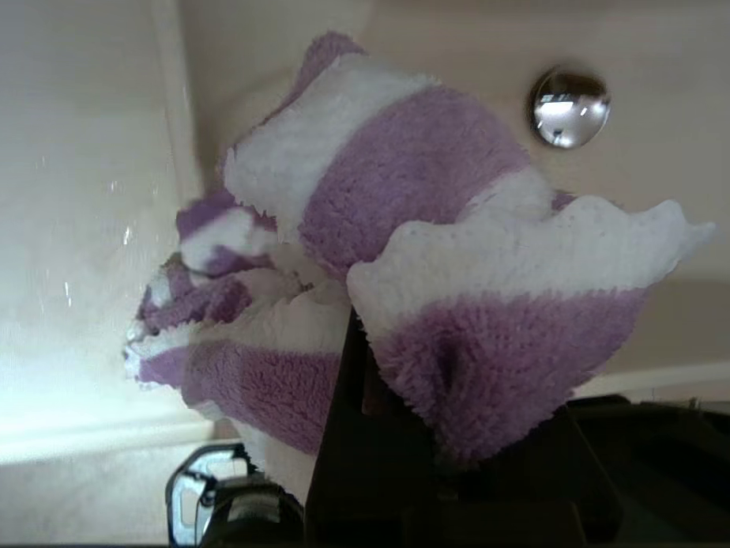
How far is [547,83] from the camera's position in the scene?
434 millimetres

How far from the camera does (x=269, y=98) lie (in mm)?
390

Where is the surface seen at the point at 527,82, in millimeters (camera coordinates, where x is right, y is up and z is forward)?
(141, 166, 443)

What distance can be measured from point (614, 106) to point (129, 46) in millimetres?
398

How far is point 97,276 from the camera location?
1.292 feet

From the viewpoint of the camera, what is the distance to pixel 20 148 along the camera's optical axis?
15.05 inches

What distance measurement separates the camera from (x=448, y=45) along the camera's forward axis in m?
0.43

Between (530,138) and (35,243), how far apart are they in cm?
40.8

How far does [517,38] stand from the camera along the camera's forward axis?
1.430 feet

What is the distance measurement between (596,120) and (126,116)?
385 mm

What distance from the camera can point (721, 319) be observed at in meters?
0.46

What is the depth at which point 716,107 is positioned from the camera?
1.470ft

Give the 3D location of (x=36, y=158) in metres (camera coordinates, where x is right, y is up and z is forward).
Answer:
(-0.241, 0.085, 0.384)

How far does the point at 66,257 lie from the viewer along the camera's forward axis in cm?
39.2

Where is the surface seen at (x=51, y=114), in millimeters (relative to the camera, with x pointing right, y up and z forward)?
(-228, 116, 381)

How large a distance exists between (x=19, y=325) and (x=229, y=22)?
0.910 feet

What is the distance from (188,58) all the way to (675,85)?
40.3 cm

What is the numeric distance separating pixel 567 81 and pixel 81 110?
38.5 cm
